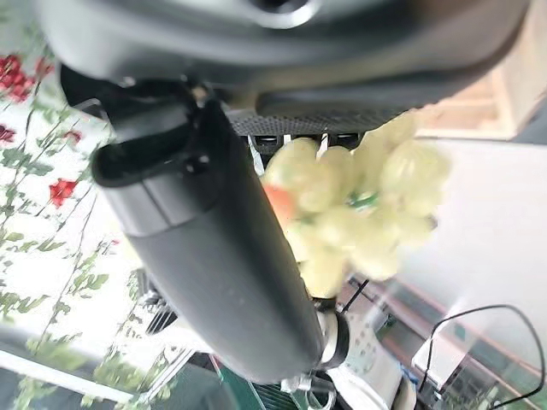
less depth (pixel (197, 297) vs pixel (331, 165)): pixel (197, 297)
closer to camera (pixel (149, 155) vs pixel (228, 344)): pixel (149, 155)
pixel (255, 256) camera range (millimetres): 75
nearest pick (pixel (409, 134), pixel (169, 315)): pixel (409, 134)
